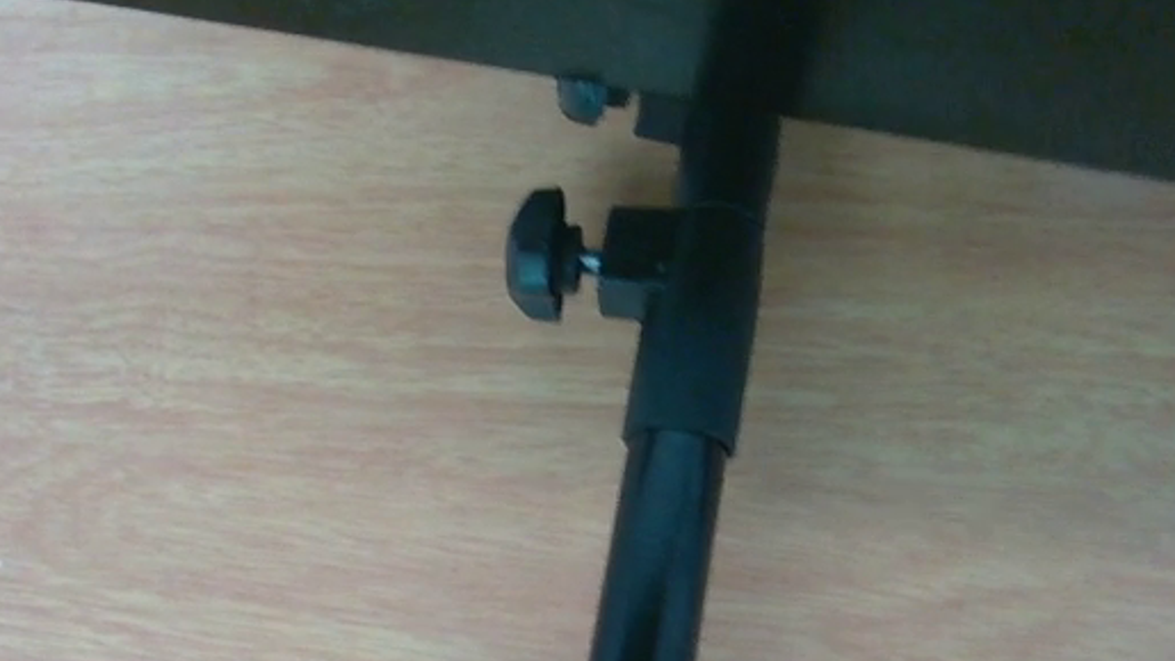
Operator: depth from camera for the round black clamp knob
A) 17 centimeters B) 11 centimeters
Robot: A) 17 centimeters
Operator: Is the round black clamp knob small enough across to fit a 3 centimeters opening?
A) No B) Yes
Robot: B) Yes
